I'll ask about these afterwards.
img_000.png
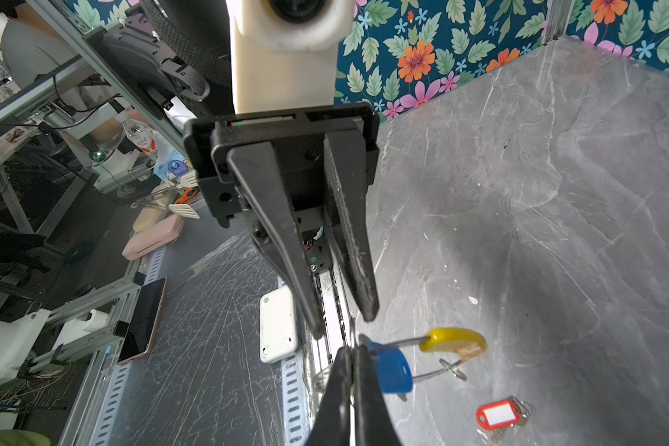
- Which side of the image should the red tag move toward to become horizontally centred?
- Left
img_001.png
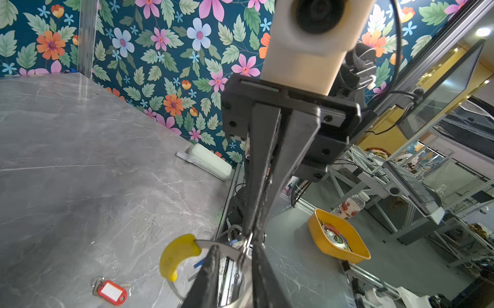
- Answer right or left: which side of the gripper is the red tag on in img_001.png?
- Left
